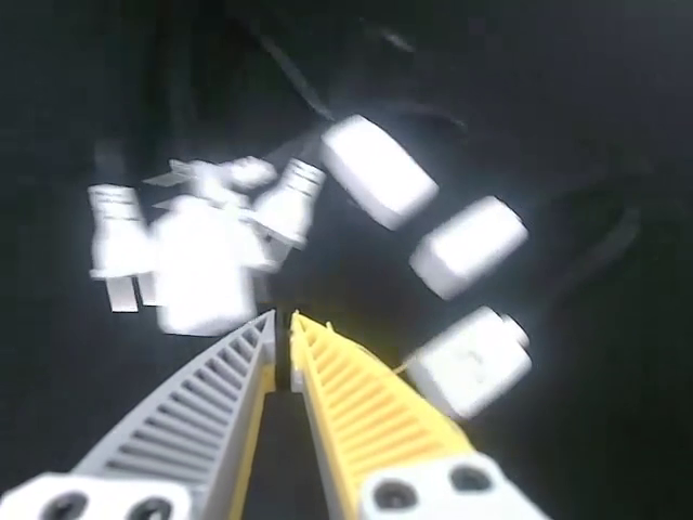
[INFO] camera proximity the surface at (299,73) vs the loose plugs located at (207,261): the loose plugs located at (207,261)
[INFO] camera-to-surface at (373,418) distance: 8.5 cm
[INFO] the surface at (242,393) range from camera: 9.4 cm
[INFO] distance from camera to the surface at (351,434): 8.3 cm
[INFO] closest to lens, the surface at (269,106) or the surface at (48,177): the surface at (48,177)
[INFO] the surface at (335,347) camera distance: 10.8 cm
